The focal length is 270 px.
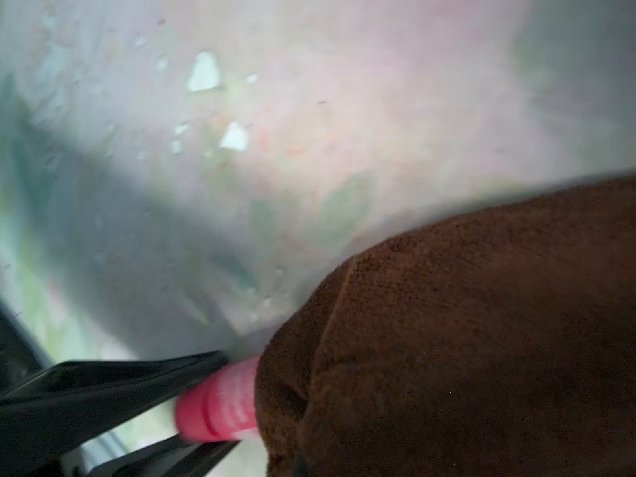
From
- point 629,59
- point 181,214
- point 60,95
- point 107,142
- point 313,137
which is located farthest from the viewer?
point 60,95

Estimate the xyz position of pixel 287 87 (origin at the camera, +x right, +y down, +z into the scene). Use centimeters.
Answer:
(-1.3, -6.2, 11.9)

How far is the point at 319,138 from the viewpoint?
114 millimetres

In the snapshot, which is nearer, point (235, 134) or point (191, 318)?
point (235, 134)

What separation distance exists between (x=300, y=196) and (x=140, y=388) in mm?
101

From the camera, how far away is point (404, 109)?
9.8 cm

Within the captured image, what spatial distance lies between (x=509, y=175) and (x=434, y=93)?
37 mm

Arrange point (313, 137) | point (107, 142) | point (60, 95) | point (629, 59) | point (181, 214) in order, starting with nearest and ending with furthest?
1. point (629, 59)
2. point (313, 137)
3. point (181, 214)
4. point (107, 142)
5. point (60, 95)

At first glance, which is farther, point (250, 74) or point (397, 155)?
point (250, 74)

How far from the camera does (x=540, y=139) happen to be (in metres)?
0.081

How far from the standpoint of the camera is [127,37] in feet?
0.539

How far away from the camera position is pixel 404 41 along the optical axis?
9.7 centimetres

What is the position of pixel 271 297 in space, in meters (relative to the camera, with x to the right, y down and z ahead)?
(-0.022, 0.027, 0.131)

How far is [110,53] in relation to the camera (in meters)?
0.173

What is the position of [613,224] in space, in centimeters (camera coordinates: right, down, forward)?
(8.3, -0.4, 7.1)

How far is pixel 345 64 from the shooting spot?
0.351 ft

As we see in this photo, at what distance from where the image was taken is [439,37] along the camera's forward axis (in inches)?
3.61

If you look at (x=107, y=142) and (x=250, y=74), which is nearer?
(x=250, y=74)

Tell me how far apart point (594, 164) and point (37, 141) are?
345 mm

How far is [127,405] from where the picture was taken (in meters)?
0.109

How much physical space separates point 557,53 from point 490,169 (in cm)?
3.4

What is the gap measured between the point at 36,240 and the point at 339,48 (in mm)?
296

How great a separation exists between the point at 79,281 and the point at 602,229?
30.3 cm
